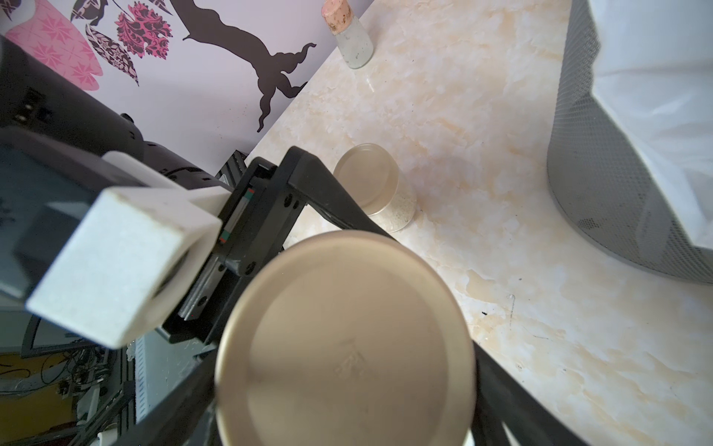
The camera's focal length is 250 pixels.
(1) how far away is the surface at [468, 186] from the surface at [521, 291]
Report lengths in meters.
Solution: 0.137
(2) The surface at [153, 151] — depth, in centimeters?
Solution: 15.6
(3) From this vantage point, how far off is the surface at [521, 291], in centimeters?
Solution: 28.0
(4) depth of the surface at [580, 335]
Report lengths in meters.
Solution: 0.247
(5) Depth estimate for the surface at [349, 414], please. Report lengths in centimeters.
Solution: 7.2
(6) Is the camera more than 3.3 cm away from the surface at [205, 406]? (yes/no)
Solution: Yes
